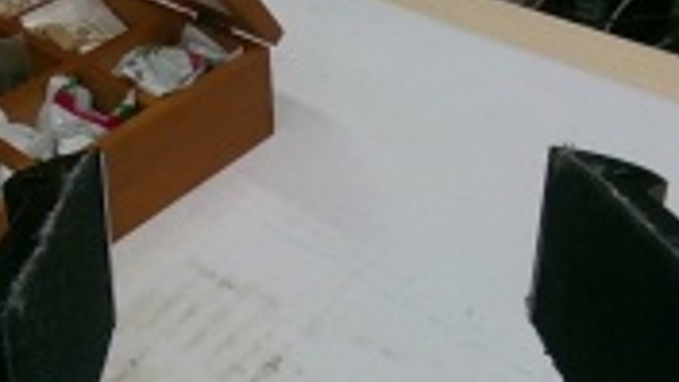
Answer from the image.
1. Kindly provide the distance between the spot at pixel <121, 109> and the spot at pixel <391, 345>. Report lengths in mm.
156 millimetres
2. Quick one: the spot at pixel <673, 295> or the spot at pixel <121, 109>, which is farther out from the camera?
the spot at pixel <121, 109>
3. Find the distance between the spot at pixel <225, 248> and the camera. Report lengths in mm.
372 millimetres
